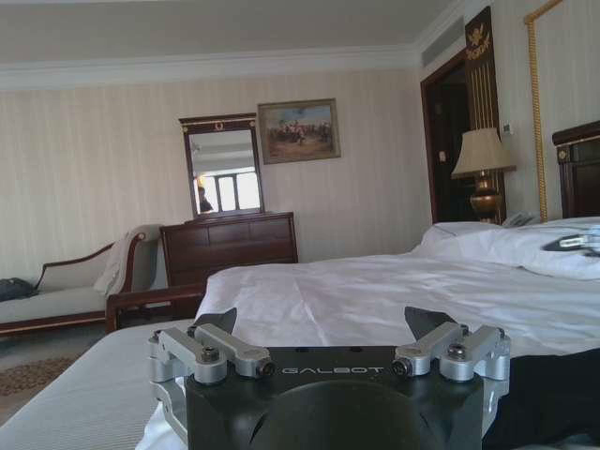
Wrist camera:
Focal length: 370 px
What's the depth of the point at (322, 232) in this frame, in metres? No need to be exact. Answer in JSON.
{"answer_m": 3.86}
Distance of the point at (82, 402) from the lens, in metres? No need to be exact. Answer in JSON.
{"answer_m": 0.97}
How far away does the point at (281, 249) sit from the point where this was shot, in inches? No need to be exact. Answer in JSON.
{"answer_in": 131}
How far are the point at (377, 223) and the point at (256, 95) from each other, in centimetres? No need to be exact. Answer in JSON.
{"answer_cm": 182}
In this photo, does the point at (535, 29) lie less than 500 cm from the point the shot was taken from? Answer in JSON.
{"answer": true}
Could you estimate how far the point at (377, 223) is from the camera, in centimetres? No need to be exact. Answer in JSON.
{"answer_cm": 395}
